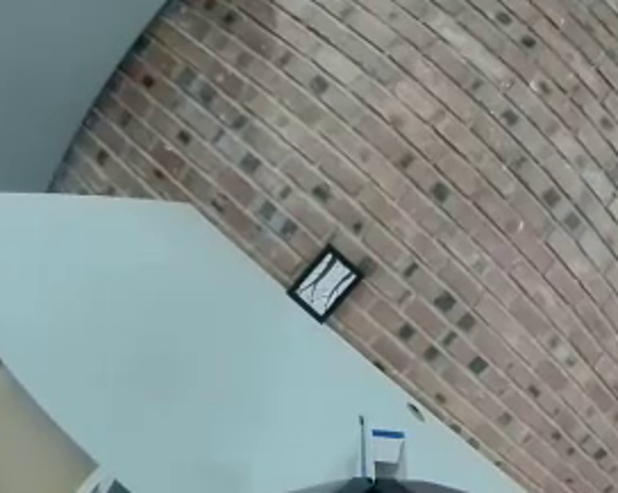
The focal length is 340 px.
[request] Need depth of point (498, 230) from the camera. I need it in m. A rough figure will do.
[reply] roughly 0.74 m
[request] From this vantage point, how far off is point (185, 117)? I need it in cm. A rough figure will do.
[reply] roughly 86 cm
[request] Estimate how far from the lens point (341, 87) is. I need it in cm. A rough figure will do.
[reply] roughly 79 cm
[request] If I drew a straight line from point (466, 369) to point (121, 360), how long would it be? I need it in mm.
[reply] roughly 762 mm
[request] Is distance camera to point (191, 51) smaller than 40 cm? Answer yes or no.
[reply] no
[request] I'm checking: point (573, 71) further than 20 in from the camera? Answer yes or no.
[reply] yes
